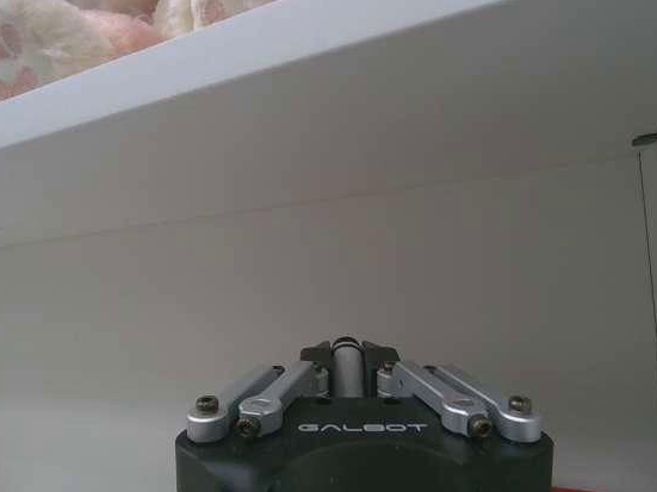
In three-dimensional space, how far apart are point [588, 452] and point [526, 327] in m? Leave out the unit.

0.087

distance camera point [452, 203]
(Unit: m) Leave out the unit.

0.332

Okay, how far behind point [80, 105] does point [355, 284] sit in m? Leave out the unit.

0.204

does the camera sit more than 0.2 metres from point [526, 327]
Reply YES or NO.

YES.

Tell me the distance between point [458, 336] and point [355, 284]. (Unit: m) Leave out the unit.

0.085

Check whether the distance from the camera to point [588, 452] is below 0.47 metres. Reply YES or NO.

YES.

